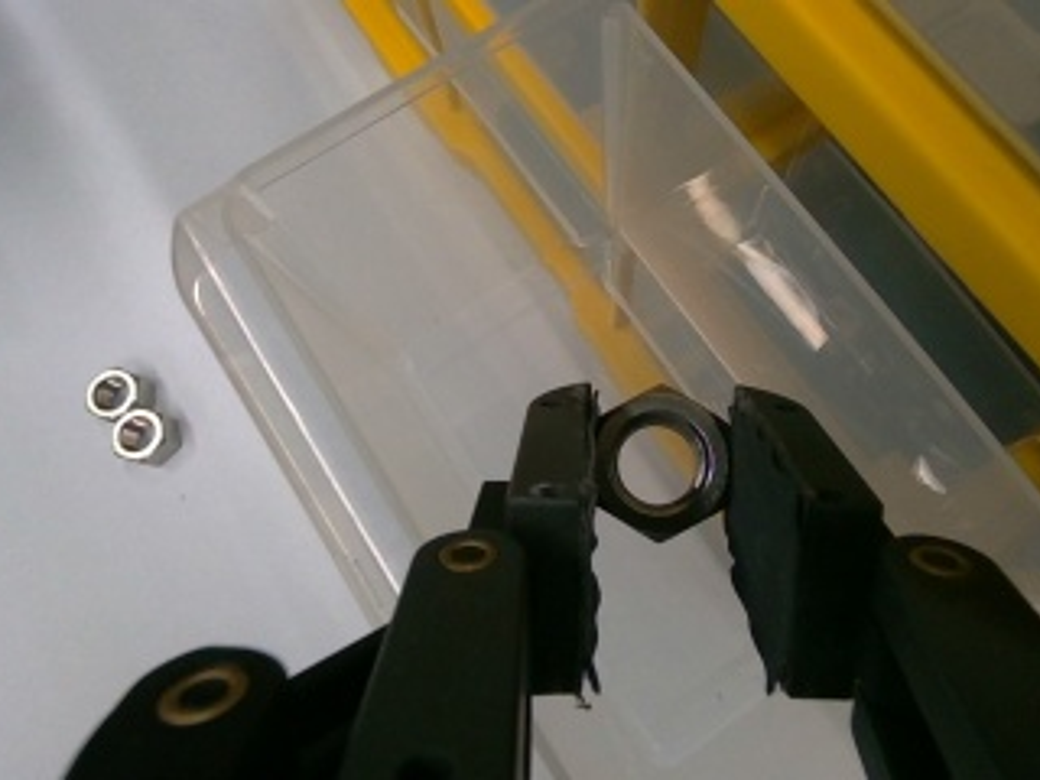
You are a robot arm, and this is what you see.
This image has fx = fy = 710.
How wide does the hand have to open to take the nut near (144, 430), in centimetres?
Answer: About 2.5 centimetres
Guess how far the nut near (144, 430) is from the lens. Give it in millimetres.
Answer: About 288 millimetres
